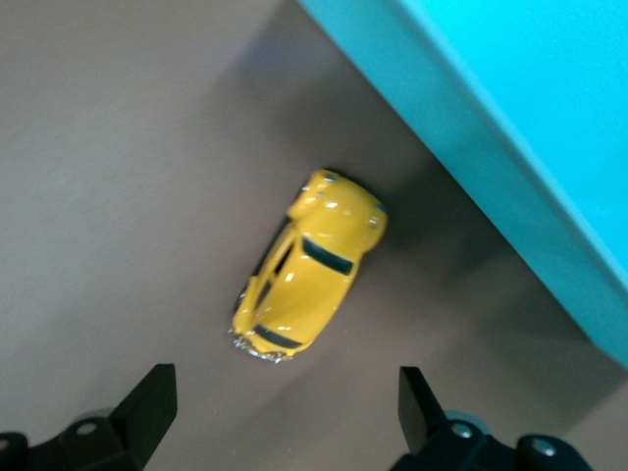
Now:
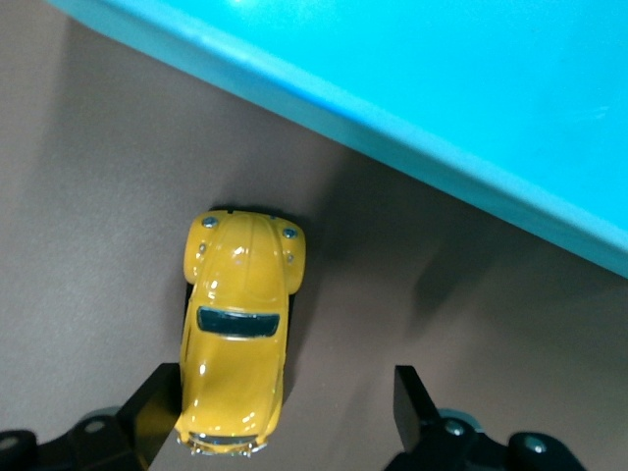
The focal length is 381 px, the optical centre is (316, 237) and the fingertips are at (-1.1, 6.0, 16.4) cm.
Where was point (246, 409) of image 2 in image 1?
[310, 319]
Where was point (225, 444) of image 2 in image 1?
[274, 344]
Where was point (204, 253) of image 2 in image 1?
[318, 199]
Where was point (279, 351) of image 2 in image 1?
[345, 288]
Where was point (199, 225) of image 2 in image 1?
[320, 177]
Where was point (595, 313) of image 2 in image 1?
[554, 352]
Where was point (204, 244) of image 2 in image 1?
[321, 192]
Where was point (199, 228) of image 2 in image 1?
[320, 179]
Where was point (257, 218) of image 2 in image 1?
[359, 188]
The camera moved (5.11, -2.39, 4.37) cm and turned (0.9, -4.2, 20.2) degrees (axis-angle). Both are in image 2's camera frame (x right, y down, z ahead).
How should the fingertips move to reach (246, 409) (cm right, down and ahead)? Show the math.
Same point in image 1: (310, 319)
Lens distortion: small
With the camera's turn undone = (310, 319) rotated by (-0.9, 4.2, -20.2) degrees = (367, 318)
Shift in x = 367 - 246 = 121 px
Pixels from centre = 367 - 316 = 51 px
Depth = (focal length · move right - pixels from centre · move ahead) / shift = (381 · 5.11 - 51 · 4.37) / 121 = (1946.91 - 222.87) / 121 = 1724.04 / 121 = 14.2 cm
Right of the camera = (x - centre x) · depth / focal length = (246 - 316) · 14.2 / 381 = -2.6 cm
Down from the camera = (y - centre y) · depth / focal length = (409 - 237) · 14.2 / 381 = 6.4 cm
Offset = (right, down, depth) - fingertips = (-2.6, 6.4, 14.2) - (-1.1, 6.0, 16.4) = (-1.5, 0.4, -2.2) cm
Between the fingers? yes
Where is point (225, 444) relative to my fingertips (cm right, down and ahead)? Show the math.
Same point in image 1: (274, 344)
Lens distortion: small
With the camera's turn undone = (274, 344) rotated by (-0.9, 4.2, -20.2) degrees = (342, 353)
Shift in x = 342 - 225 = 117 px
Pixels from centre = 342 - 316 = 26 px
Depth = (focal length · move right - pixels from centre · move ahead) / shift = (381 · 5.11 - 26 · 4.37) / 117 = (1946.91 - 113.62) / 117 = 1833.29 / 117 = 15.7 cm
Right of the camera ≈ -3.8 cm
Down from the camera ≈ 8.7 cm
Offset = (right, down, depth) - fingertips = (-3.8, 8.7, 15.7) - (-1.1, 6.0, 16.4) = (-2.7, 2.7, -0.7) cm
Between the fingers? no
